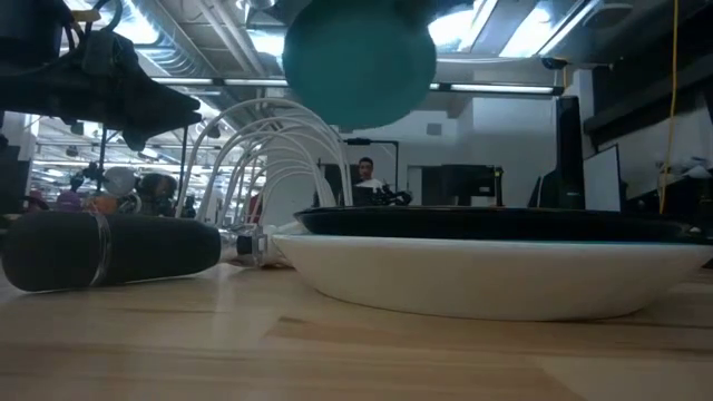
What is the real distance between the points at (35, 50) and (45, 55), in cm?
1.2
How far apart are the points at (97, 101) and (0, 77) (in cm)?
8.8
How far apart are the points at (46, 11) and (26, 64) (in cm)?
6.5
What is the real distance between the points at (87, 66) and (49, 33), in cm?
12.4
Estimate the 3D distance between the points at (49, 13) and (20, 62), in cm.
6.6
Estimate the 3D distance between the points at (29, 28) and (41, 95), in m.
0.074
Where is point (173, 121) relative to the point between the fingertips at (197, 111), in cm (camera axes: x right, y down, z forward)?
-3.3, 1.2, 0.4
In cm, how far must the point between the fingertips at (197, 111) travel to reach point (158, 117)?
5.1
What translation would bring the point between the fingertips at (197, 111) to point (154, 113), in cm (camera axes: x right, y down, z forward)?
-3.3, 1.1, -3.9
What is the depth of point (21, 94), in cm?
38.6
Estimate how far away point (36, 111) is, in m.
0.406
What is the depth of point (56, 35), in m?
0.415
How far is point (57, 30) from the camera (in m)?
0.417
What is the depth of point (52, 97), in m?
0.391
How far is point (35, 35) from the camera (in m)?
0.395
